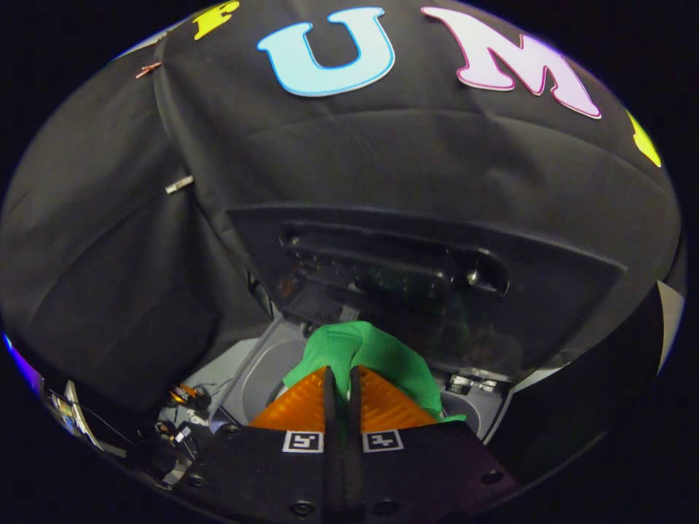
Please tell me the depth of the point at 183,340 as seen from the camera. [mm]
983mm.

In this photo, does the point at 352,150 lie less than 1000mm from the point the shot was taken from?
yes

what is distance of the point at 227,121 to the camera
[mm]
I'd estimate 509mm.

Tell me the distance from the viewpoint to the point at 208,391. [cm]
The depth is 110.5cm.

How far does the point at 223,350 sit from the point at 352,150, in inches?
56.0in or so.

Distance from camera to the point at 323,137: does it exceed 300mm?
yes

